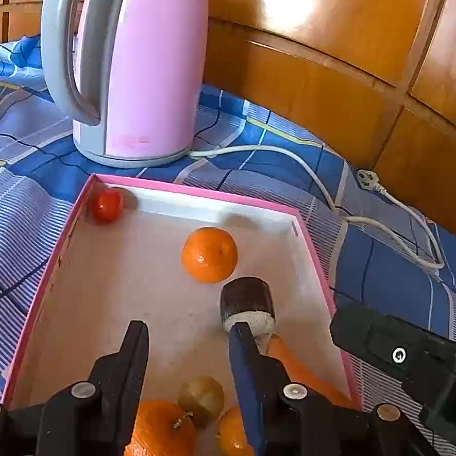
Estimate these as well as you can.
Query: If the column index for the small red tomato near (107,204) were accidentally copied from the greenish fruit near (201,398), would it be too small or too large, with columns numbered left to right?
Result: too large
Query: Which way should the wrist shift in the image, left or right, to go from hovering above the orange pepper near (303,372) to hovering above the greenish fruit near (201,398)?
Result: left
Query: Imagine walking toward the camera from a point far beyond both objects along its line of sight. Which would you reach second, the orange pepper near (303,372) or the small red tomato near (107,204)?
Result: the orange pepper
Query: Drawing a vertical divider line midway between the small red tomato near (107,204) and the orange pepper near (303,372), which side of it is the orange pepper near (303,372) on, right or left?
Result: right
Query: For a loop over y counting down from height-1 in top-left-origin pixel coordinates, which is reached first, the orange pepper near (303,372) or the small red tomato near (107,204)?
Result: the orange pepper
